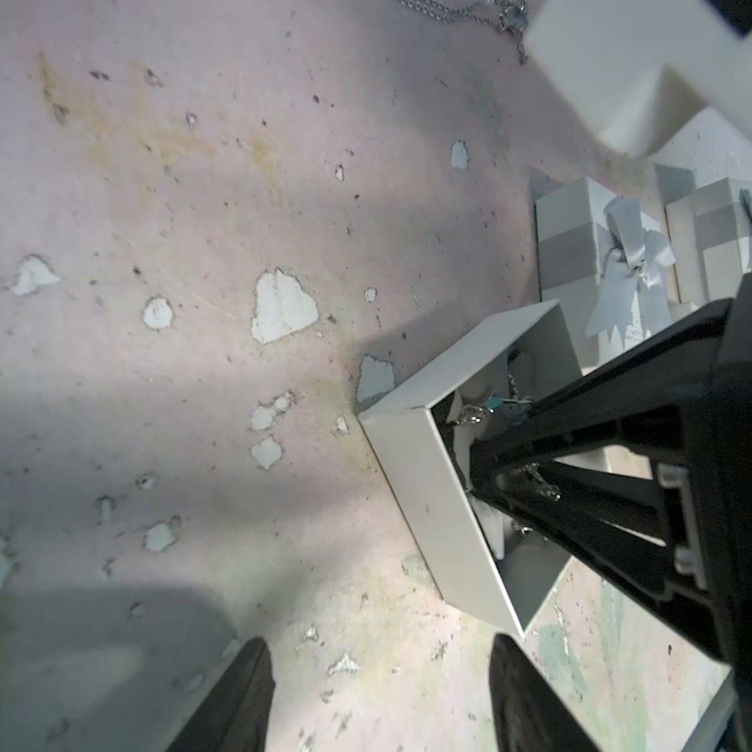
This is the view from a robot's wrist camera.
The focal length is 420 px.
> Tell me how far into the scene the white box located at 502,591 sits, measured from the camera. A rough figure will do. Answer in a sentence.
The camera is 119 mm from the white box located at 502,591.
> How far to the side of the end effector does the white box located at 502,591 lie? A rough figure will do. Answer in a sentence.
I'd say 35 mm to the right.
